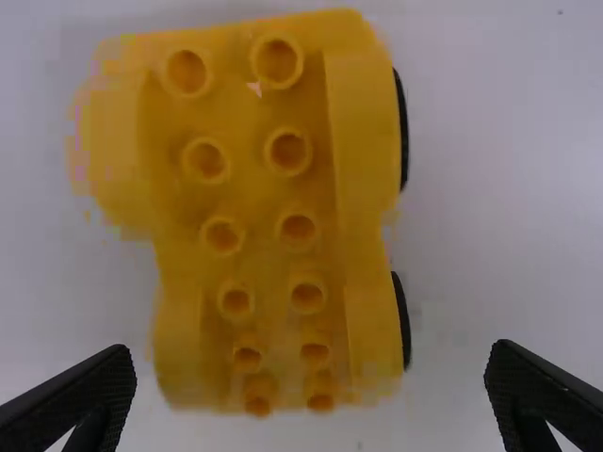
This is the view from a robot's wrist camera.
My fingers reach the yellow block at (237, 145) once I move 0.01 metres left, 0.06 metres up and 0.00 metres forward.
